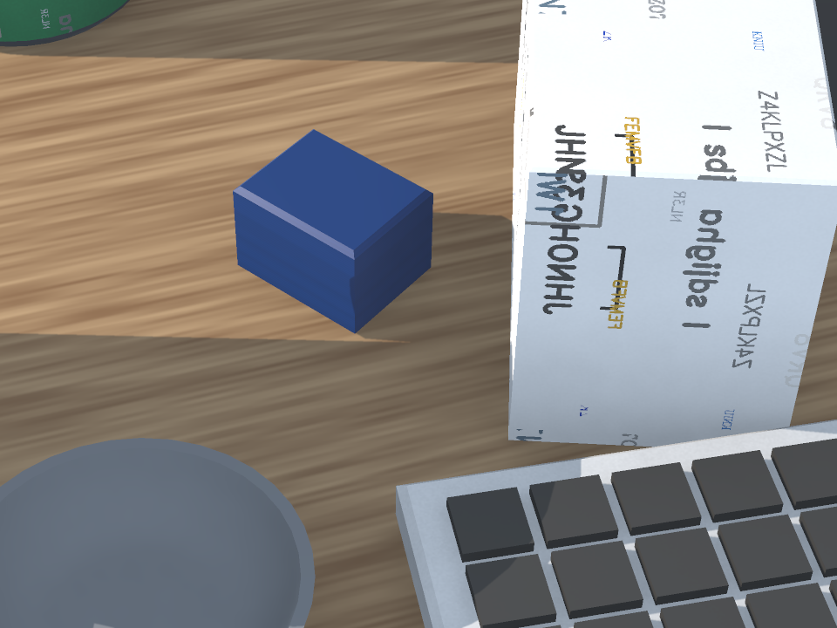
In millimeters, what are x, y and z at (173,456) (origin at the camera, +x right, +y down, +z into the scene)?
(-55, 32, 434)

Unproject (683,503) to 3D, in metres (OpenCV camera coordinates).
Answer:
(0.059, 0.042, 0.429)

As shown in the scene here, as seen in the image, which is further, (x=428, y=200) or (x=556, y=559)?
(x=428, y=200)

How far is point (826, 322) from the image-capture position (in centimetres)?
49.3

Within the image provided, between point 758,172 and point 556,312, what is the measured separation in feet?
0.188

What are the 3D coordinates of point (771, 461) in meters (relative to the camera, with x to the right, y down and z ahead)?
(0.081, 0.034, 0.442)

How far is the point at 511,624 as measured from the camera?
1.334ft

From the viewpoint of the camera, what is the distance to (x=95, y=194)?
1.713ft

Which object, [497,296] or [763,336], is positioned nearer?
[763,336]

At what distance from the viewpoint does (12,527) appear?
0.425m

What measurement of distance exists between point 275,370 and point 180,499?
0.054 meters

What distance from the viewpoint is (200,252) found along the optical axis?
507 mm

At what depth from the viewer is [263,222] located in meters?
0.483

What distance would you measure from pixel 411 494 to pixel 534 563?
0.112 feet

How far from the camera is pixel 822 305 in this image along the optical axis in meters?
0.497

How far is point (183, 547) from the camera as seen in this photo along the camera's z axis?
1.422ft

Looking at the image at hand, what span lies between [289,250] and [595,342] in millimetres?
88

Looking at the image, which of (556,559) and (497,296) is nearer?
(556,559)

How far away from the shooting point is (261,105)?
55.0cm

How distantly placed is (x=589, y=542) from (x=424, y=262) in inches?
4.08

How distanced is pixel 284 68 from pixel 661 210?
18.5 cm
